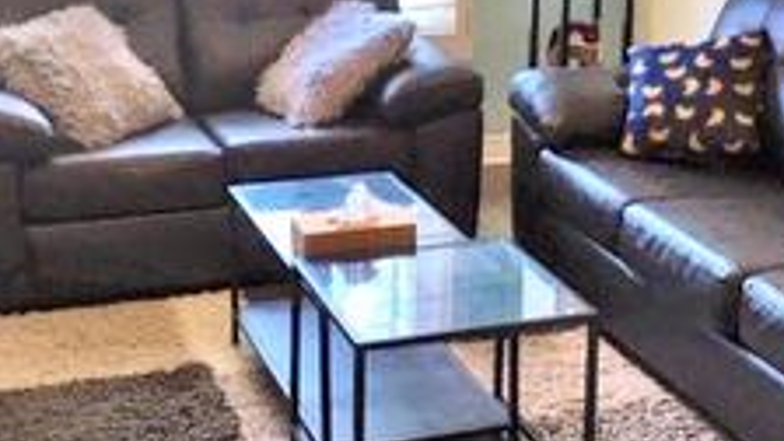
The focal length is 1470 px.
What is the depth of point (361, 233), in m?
3.191
